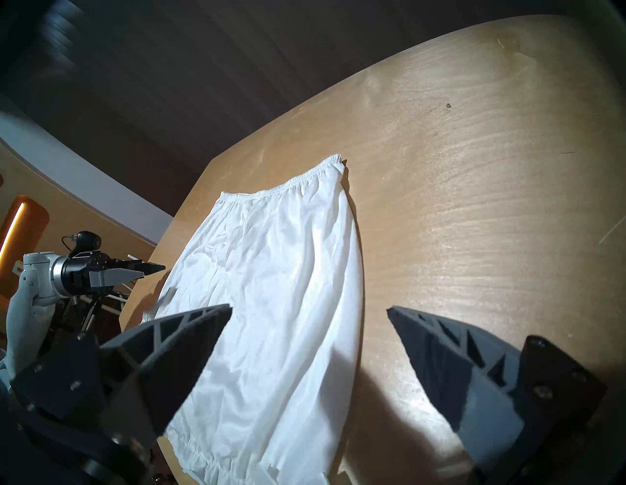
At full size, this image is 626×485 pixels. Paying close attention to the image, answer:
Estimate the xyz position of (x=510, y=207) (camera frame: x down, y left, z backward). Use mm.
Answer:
(-19, -119, -125)

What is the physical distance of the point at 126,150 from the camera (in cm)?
182.7

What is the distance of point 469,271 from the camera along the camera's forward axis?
126mm

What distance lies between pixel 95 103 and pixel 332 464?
2.681 metres

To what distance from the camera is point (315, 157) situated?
0.312 meters

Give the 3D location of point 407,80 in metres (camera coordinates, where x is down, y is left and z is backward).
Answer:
(-0.195, -0.119, -0.265)

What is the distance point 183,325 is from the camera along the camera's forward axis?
8.0 cm

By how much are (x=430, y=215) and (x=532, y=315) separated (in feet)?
0.284

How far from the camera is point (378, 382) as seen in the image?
127 mm

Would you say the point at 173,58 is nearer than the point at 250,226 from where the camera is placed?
No

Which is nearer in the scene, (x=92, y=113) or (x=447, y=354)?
(x=447, y=354)

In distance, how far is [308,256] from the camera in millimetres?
207

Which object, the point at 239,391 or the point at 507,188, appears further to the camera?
the point at 239,391

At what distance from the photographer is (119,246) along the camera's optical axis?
1.429 metres

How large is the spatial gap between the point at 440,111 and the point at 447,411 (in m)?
0.235

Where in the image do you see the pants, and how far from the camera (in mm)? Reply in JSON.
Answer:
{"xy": [270, 288], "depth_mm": 224}

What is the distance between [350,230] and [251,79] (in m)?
1.211

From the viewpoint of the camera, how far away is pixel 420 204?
169mm
